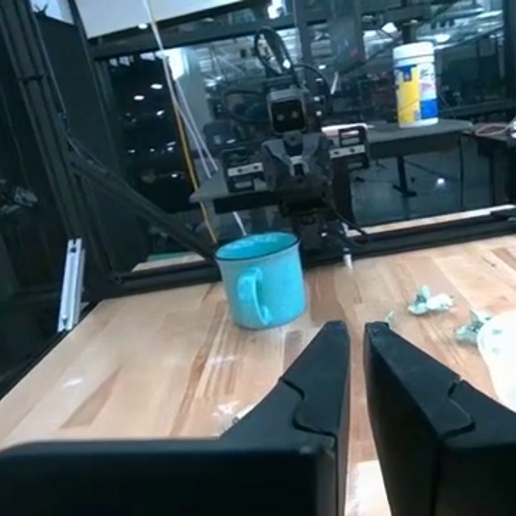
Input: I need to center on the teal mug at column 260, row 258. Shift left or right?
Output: Left.
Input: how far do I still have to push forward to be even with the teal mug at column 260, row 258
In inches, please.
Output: Approx. 15.9in.
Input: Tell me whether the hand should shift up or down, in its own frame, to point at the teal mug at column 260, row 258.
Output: Down.
